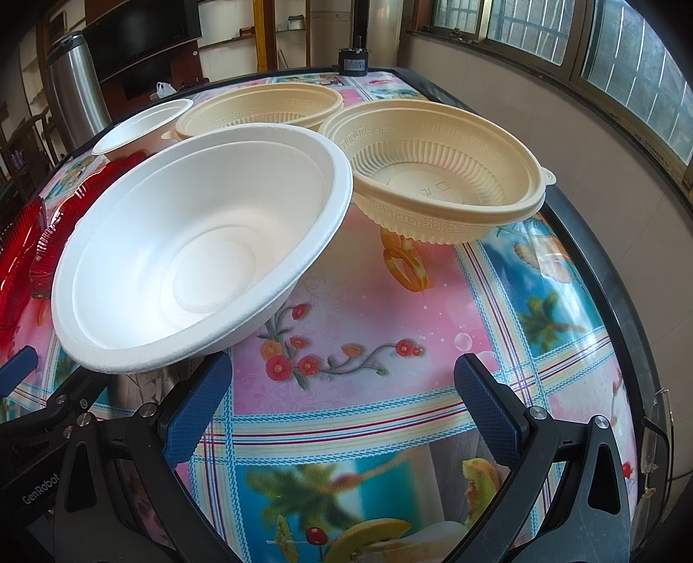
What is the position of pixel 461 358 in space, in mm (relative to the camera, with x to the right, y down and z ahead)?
(49, 31, 100)

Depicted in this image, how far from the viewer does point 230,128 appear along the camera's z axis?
0.130 m

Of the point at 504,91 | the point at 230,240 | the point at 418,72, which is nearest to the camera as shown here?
the point at 230,240

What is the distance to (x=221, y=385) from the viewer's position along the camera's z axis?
3.77 inches

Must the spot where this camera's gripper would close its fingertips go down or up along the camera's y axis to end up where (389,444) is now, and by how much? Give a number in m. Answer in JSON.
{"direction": "down", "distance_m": 0.029}

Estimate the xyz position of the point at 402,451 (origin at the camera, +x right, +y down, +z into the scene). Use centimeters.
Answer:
(2.4, 6.8, 9.1)

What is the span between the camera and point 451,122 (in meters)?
0.176

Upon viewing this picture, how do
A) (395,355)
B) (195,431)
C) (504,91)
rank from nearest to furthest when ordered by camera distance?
(195,431) → (395,355) → (504,91)

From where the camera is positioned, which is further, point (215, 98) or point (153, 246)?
point (215, 98)

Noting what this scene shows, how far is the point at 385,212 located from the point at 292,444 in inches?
4.33

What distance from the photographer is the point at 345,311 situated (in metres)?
0.128

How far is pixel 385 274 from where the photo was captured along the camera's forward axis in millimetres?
140

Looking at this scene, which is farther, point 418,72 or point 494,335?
point 418,72

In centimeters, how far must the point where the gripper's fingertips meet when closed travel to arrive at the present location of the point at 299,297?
3.8

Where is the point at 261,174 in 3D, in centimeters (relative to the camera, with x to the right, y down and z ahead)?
(-4.7, -6.3, 13.9)

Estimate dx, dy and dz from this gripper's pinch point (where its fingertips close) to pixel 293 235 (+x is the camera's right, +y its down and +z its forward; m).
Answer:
(-0.027, -0.061, 0.004)

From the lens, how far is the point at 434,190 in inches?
6.97

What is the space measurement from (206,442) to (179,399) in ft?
0.122

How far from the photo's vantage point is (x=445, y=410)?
0.327 feet

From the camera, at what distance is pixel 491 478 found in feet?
0.257

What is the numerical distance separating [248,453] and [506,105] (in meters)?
1.378

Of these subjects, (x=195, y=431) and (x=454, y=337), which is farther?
(x=454, y=337)

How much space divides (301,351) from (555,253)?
17.9 centimetres

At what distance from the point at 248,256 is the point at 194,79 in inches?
94.13

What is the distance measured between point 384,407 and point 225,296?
95 mm

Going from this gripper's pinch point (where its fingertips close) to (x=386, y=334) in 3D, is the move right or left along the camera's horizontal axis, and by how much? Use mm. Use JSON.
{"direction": "right", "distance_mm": 19}

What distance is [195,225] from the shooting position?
0.151m
